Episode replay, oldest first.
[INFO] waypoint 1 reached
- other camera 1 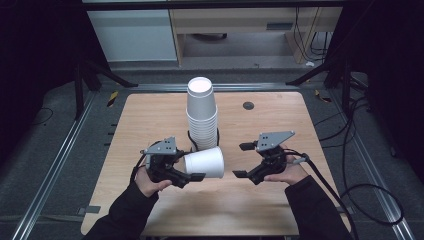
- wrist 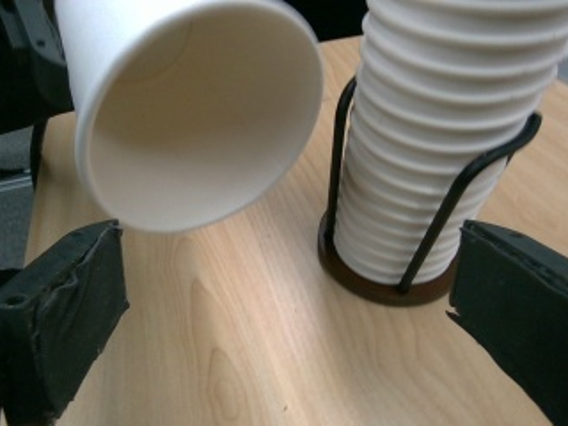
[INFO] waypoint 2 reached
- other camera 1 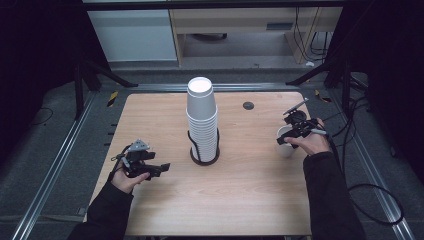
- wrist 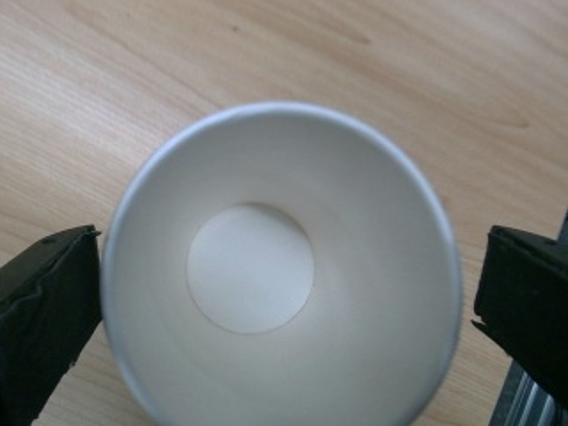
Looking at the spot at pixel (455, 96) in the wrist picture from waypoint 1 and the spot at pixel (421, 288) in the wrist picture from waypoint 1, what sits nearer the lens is the spot at pixel (455, 96) in the wrist picture from waypoint 1.
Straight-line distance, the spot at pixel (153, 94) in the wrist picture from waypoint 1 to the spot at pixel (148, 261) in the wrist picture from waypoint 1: 15.5 centimeters.
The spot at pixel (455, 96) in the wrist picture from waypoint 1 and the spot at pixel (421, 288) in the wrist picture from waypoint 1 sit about 14.2 centimeters from each other.
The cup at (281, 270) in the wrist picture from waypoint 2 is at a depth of 14.9 centimeters.
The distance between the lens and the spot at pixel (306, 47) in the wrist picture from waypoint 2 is 19.5 centimeters.
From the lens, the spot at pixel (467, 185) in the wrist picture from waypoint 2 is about 20.4 centimeters away.
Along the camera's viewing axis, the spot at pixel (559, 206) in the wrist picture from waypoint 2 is 21.3 centimeters out.
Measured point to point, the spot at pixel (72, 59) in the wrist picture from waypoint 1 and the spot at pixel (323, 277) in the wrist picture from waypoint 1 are 21.8 centimeters apart.
